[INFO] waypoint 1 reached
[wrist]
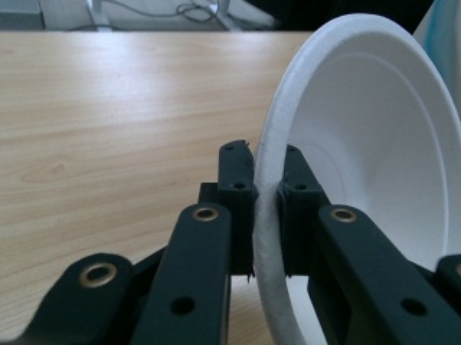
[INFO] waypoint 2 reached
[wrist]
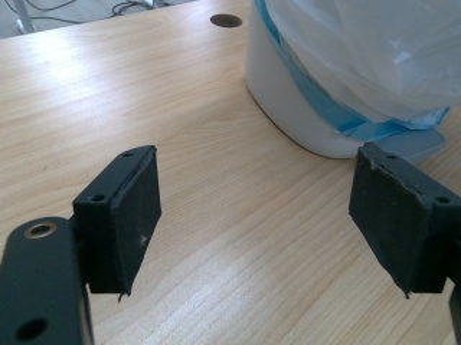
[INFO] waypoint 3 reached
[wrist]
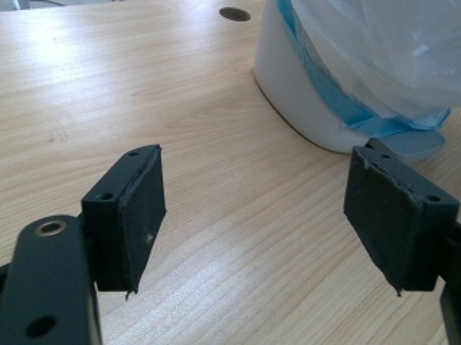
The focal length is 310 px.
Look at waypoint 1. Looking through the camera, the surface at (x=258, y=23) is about 201 centimetres away.
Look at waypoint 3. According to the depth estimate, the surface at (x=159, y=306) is 18 centimetres from the camera.
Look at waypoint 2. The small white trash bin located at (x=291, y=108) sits 28 centimetres from the camera.
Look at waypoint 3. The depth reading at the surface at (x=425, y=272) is 8 centimetres.
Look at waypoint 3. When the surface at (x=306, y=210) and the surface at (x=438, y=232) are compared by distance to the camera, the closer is the surface at (x=438, y=232).
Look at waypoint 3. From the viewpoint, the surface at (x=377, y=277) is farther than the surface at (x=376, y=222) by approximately 12 centimetres.
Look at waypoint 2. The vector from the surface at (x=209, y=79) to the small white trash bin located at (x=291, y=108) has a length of 12 centimetres.
